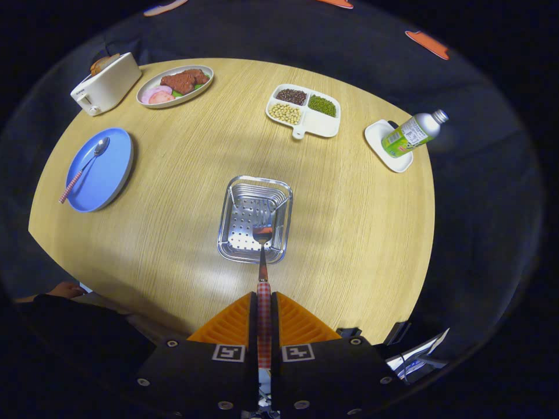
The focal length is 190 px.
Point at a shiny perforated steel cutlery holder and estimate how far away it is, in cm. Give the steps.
Position in the image: (255, 218)
Edges: (221, 215), (289, 225)
Size in pixels = sqrt((289 - 221)^2 + (225 - 215)^2) = 69 px
Physical size: about 10.5 cm
Depth = focal length * physical size / size in pixels = 190 * 10.5 / 69 = 28.9 cm
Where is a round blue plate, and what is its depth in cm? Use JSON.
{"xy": [111, 174], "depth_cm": 27.4}
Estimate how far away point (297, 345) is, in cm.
6.6
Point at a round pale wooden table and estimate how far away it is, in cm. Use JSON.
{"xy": [353, 233], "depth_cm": 30.9}
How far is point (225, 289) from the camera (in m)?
0.273
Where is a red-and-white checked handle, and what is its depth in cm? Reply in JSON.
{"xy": [264, 311], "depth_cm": 11.9}
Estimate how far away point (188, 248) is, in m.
0.277
